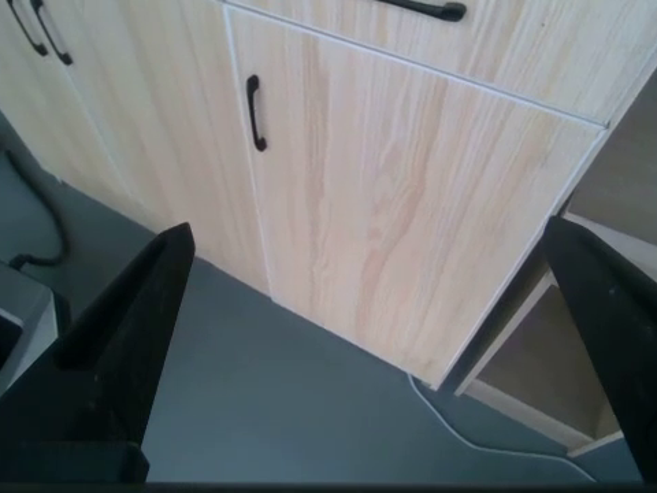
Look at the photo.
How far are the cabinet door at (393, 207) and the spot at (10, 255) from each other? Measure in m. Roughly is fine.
1.37m

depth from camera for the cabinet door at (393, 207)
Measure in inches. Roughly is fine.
26in

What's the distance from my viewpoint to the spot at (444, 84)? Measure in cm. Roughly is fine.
48cm

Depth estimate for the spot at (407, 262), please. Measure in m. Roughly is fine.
0.74m

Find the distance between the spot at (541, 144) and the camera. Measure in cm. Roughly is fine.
47cm

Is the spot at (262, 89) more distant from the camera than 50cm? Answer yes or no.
Yes

